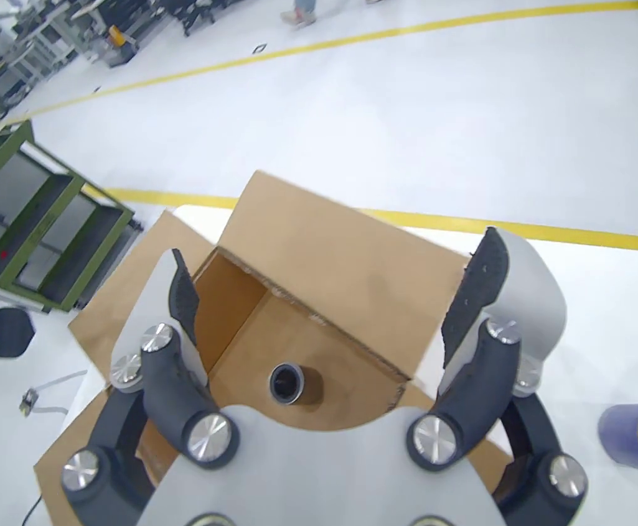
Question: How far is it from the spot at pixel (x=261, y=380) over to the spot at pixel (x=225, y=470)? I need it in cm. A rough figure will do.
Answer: Approximately 46 cm.

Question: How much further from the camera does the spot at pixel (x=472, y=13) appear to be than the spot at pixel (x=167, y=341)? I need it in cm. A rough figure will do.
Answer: Approximately 157 cm.

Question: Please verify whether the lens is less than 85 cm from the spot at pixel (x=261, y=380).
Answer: Yes.

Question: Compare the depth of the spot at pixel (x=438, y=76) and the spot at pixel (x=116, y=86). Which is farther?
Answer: The spot at pixel (x=116, y=86).

